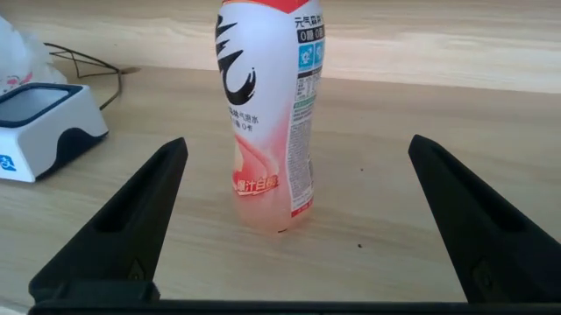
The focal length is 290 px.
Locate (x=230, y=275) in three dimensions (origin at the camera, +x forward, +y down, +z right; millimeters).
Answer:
(213, 87, -37)

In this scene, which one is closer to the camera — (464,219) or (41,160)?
(464,219)

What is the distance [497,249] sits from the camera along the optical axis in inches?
2.87

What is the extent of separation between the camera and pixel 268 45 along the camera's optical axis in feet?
0.51

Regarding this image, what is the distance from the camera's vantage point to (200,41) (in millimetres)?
595

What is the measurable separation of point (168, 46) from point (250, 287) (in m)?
0.57

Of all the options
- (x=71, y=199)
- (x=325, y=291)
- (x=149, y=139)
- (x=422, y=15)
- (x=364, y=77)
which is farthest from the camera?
(x=364, y=77)

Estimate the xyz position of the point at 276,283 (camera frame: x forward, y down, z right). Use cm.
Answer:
(20.7, 9.1, -0.3)

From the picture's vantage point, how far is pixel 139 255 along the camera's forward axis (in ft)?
0.26

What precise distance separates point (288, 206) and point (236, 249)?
0.190 ft

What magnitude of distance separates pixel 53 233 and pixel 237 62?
0.23 metres

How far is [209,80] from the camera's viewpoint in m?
0.56

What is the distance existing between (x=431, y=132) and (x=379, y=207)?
17.0 cm

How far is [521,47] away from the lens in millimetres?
435

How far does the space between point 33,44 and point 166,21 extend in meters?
0.23

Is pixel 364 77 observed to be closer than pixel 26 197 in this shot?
No

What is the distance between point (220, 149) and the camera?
353 mm

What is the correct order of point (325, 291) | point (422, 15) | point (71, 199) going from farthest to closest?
1. point (422, 15)
2. point (71, 199)
3. point (325, 291)

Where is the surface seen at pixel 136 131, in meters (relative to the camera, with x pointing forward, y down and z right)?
(0.394, -0.036, -0.197)

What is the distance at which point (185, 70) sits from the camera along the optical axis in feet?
1.98

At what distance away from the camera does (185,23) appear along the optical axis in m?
0.58

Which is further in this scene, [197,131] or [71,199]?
[197,131]

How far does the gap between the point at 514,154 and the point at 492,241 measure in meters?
0.34
